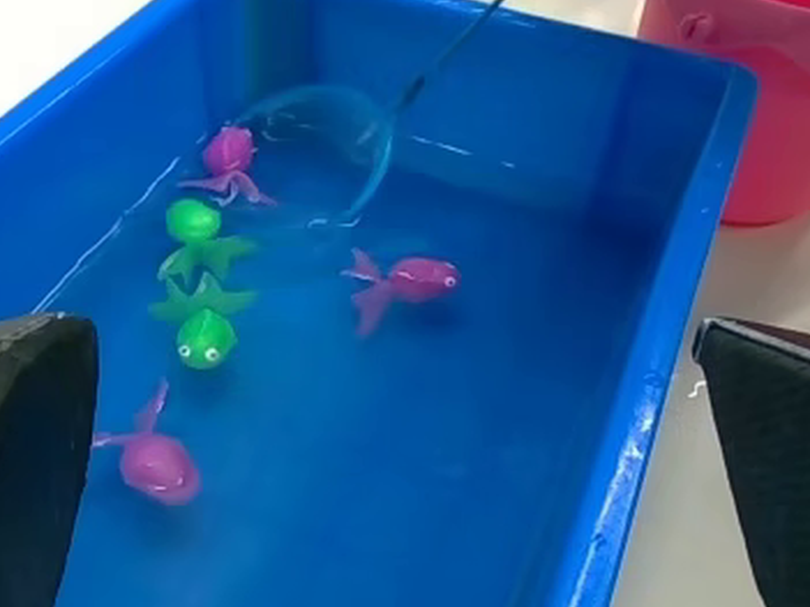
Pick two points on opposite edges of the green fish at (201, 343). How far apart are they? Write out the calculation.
Physical size ≈ 1.8 cm
Opposite edges: (186, 364), (222, 316)
Size in pixels = sqrt((222 - 186)^2 + (364 - 316)^2) = 60 px
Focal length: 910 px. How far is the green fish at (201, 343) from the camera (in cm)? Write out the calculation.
Distance from the camera = focal length * physical size / size in pixels = 910 * 1.8 / 60 = 27.3 cm
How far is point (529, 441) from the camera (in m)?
0.256
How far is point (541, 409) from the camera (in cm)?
26.5
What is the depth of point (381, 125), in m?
0.330
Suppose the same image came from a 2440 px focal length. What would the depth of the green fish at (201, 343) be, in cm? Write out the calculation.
Distance from the camera = focal length * physical size / size in pixels = 2440 * 1.8 / 60 = 73.2 cm
